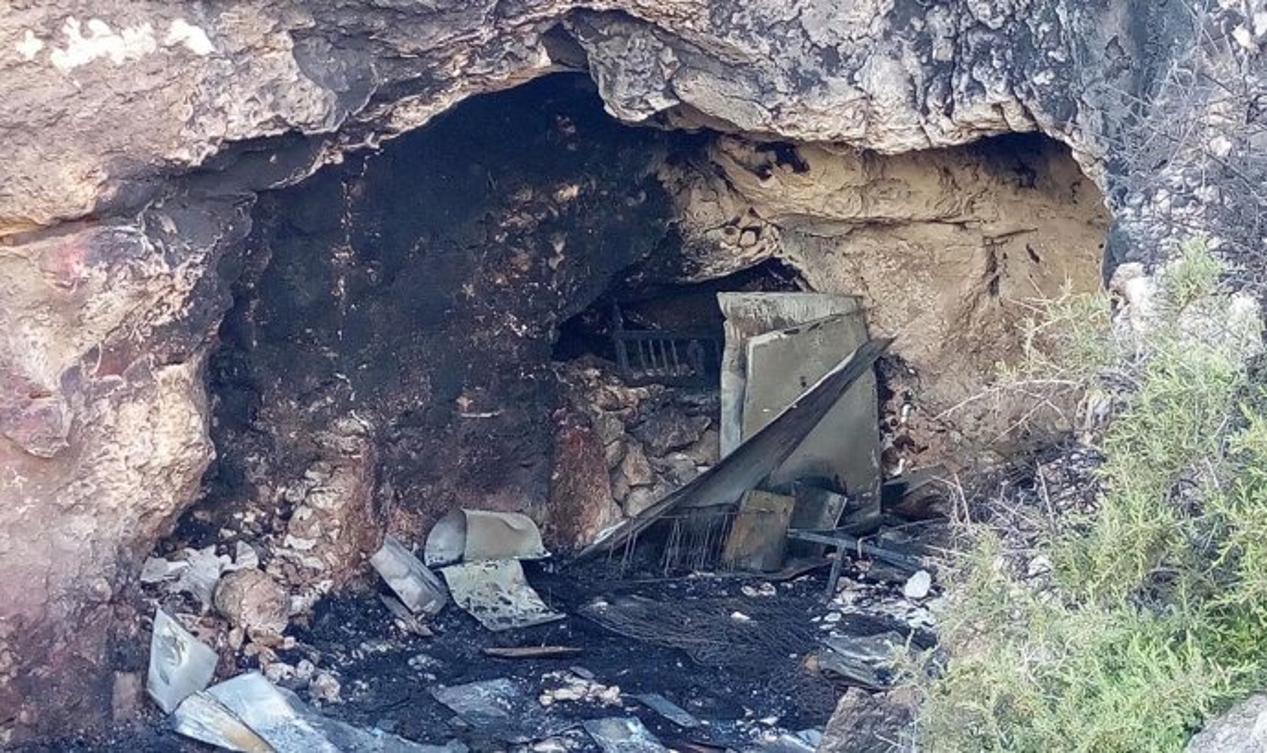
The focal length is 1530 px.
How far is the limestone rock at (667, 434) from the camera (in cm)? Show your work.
Opposite edges: (643, 447), (707, 415)
Actual size ~ 31.2 cm
Size in pixels = sqrt((707 - 643)**2 + (447 - 415)**2) = 72 px
Depth = focal length * actual size / size in pixels = 1530 * 31.2 / 72 = 663.0 cm
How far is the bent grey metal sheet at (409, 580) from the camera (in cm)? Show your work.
Opposite edges: (378, 548), (440, 611)
Actual size ~ 32.7 cm
Size in pixels = sqrt((440 - 378)**2 + (611 - 548)**2) = 88 px
Depth = focal length * actual size / size in pixels = 1530 * 32.7 / 88 = 568.5 cm
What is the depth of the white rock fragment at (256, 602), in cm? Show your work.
Opposite edges: (213, 602), (289, 602)
Actual size ~ 25.5 cm
Size in pixels = 289 - 213 = 76 px
Depth = focal length * actual size / size in pixels = 1530 * 25.5 / 76 = 513.4 cm
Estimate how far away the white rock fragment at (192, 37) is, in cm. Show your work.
Opposite edges: (163, 34), (215, 49)
Actual size ~ 14.4 cm
Size in pixels = sqrt((215 - 163)**2 + (49 - 34)**2) = 54 px
Depth = focal length * actual size / size in pixels = 1530 * 14.4 / 54 = 408.0 cm
